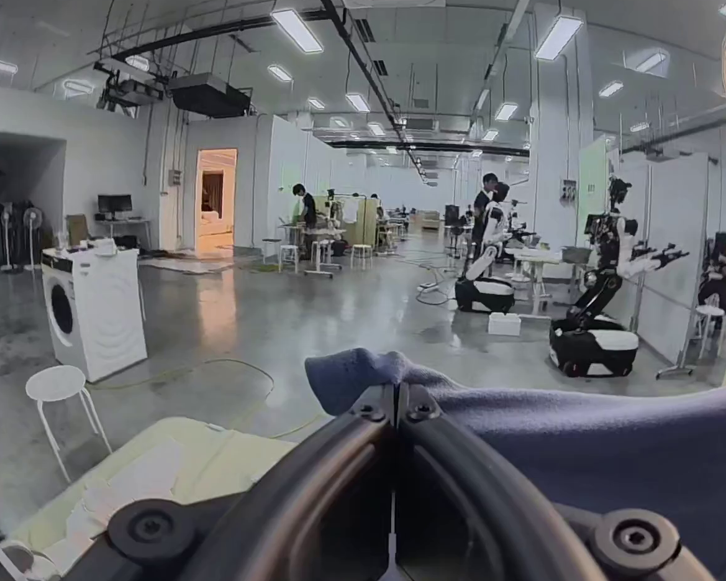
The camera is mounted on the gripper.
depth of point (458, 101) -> Around 6.779 meters.
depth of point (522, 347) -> Around 3.020 meters.
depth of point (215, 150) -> Around 6.621 meters.
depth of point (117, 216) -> Around 5.908 meters.
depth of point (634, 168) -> Around 2.785 meters.
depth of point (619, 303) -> Around 3.236 meters.
